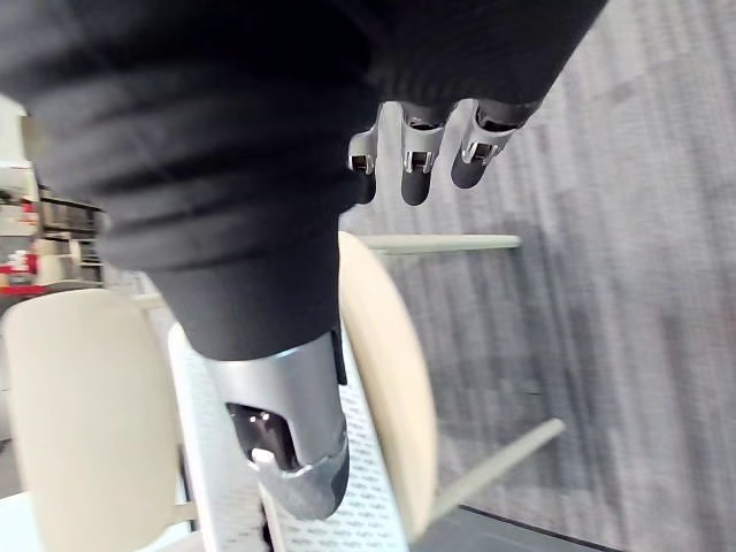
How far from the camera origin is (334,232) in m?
0.062

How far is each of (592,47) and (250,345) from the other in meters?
0.785

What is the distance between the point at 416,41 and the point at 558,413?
760mm

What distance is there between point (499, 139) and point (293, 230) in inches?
4.45

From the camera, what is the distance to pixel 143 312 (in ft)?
1.890

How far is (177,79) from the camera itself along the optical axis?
3.9 cm

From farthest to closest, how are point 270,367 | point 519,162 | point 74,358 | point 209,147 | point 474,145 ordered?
1. point 519,162
2. point 74,358
3. point 474,145
4. point 270,367
5. point 209,147

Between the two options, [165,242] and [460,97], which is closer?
[165,242]

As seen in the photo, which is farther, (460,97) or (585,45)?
(585,45)

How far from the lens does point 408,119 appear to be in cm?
13.4

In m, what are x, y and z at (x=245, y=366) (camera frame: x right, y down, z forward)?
(-0.020, 0.014, 0.062)

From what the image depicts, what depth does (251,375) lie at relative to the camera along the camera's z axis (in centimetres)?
6.3

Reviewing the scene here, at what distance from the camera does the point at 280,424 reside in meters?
0.068

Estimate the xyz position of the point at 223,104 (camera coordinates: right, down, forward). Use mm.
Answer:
(-16, -22, 41)

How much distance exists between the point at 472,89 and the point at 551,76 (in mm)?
16

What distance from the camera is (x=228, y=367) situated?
0.203ft

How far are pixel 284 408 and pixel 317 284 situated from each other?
2.6cm

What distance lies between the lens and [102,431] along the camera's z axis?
0.504m

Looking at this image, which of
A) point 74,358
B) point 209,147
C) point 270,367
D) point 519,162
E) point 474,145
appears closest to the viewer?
point 209,147

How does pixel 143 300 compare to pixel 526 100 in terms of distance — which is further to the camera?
pixel 143 300

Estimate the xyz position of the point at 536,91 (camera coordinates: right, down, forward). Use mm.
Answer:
(39, -43, 75)

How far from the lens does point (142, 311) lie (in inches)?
22.56
